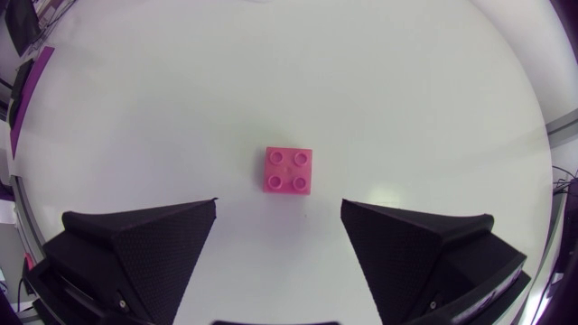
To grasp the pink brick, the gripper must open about 0.03 metres.
